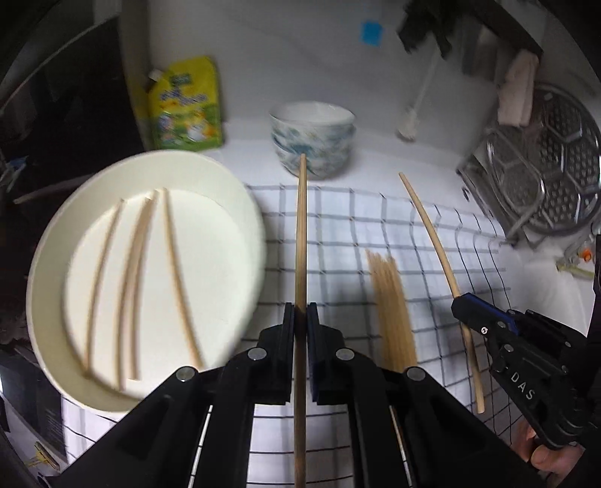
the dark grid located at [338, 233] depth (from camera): 29.5cm
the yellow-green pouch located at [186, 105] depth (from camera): 29.8cm
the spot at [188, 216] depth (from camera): 25.4cm
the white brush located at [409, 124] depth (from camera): 35.8cm
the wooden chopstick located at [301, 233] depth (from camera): 14.9cm
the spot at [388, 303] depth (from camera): 25.0cm
